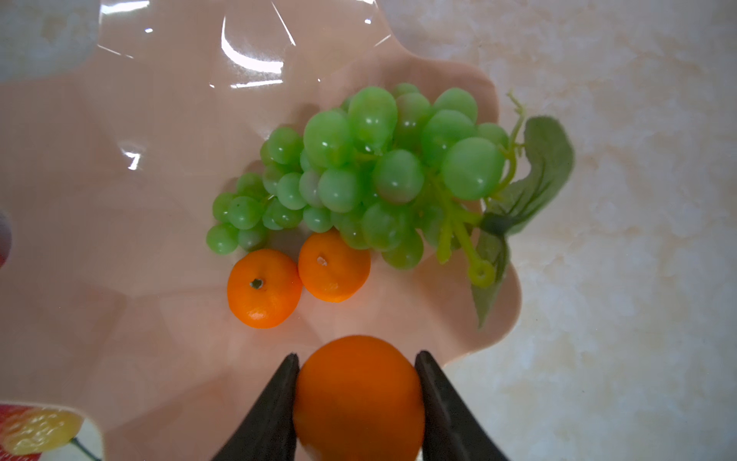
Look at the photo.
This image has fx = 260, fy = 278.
1. Am I to the right of the peach-pink fruit bowl at (119, 199), meaning I should slide left?
Yes
